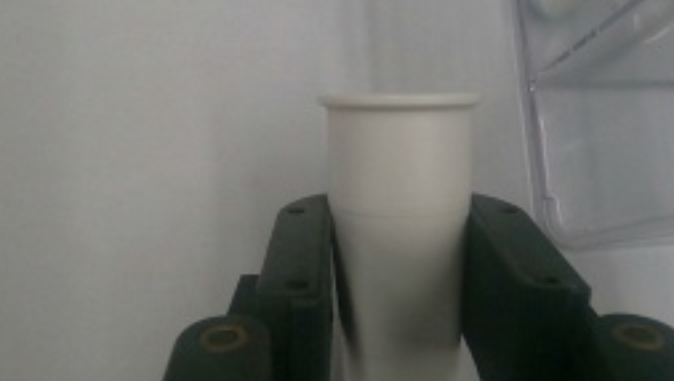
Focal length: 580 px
Out of point (30,259) and the white cylindrical stick located at (400,171), the one further from the camera is point (30,259).
Out of point (603,91) and point (432,353), the one further from the camera is point (603,91).
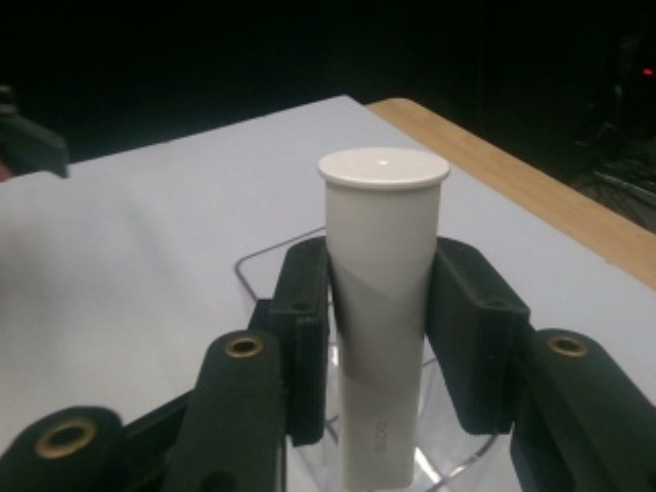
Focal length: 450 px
Out of point (605,318) and point (548,154), the one further from the camera is point (548,154).
Out of point (552,158) and point (126,255), the one further from the camera is point (552,158).
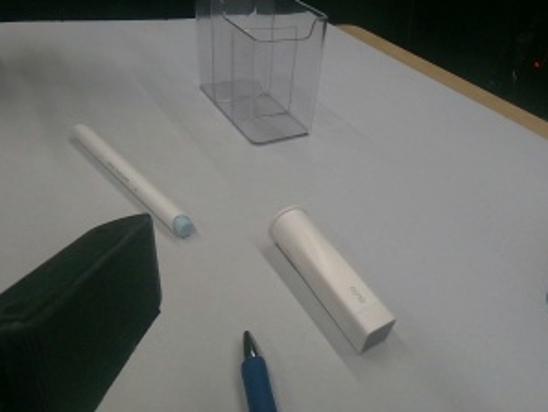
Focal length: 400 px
Out of the short white block located at (333,279) and the blue pen located at (259,387), the one further from the camera is the short white block.
Out of point (476,32) and the white marker located at (131,178), the one further from the camera is point (476,32).
